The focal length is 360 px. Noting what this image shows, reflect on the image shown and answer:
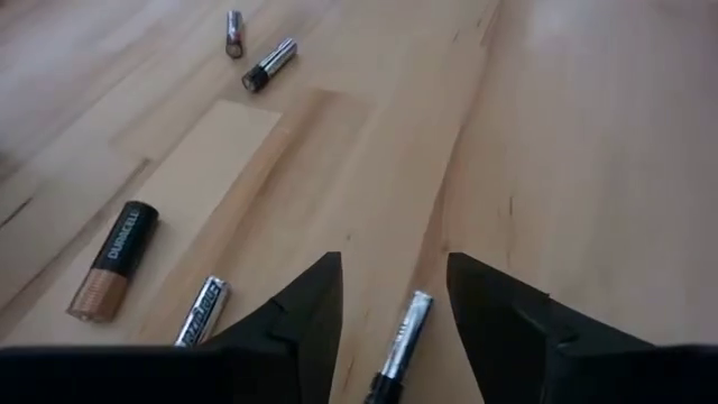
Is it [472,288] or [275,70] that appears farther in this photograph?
[275,70]

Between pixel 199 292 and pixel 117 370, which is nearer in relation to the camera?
pixel 117 370

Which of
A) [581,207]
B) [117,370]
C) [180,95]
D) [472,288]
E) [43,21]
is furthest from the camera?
[43,21]

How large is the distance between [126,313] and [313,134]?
11.4cm

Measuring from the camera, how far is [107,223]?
16.4cm

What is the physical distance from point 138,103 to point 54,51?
10.0 cm

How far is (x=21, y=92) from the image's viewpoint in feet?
0.73

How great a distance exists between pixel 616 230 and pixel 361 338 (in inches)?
4.44

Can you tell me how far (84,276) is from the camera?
5.90 inches

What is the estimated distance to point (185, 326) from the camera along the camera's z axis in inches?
5.04

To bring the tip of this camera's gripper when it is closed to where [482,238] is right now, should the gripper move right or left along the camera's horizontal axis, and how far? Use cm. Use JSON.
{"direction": "right", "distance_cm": 4.0}

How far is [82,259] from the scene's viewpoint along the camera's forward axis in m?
0.15

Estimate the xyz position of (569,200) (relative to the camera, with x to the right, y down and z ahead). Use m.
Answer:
(0.091, -0.002, 0.157)

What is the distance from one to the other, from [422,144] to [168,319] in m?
0.13

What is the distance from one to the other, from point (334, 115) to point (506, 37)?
12.3 cm

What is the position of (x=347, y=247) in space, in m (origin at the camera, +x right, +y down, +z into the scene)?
(-0.006, 0.017, 0.151)

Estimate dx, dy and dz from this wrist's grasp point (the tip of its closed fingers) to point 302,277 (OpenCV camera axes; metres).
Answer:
(-0.024, -0.002, -0.023)

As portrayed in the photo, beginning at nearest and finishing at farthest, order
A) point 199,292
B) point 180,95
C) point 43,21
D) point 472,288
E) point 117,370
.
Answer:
point 117,370 < point 472,288 < point 199,292 < point 180,95 < point 43,21

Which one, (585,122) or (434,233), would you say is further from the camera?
(585,122)

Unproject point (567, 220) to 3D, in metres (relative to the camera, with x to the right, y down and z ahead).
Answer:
(0.087, 0.006, 0.152)

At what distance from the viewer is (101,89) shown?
221 mm

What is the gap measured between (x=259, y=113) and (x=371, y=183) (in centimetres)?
7.9

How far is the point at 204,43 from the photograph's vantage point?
0.24 m

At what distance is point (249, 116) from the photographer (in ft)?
0.65

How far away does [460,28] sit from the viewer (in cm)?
23.4

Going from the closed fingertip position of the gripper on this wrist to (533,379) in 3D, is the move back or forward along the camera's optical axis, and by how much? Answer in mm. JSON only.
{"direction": "back", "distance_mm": 46}

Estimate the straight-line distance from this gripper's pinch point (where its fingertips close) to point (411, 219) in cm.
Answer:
5.0
